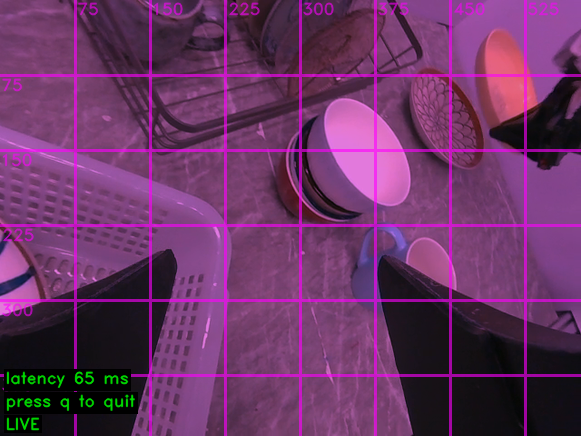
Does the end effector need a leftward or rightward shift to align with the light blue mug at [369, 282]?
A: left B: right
B
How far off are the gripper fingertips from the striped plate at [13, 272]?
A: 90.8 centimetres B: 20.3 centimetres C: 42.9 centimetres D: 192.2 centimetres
B
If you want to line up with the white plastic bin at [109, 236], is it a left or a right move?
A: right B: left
B
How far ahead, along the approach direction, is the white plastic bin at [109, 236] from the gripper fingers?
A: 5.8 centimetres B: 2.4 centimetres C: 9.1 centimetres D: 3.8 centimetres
C
